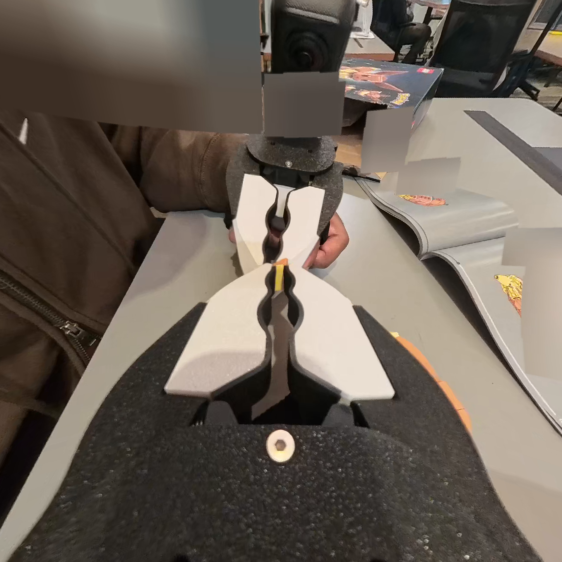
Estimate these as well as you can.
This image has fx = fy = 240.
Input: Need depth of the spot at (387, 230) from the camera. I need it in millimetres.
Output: approximately 306 millimetres
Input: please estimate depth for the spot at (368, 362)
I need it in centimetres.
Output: approximately 7.4 centimetres
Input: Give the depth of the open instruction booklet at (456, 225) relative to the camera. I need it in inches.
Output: approximately 10.9 inches
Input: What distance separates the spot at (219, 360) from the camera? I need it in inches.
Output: approximately 2.9 inches
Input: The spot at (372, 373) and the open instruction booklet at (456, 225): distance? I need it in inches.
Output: approximately 11.4 inches
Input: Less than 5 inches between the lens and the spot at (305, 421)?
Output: no
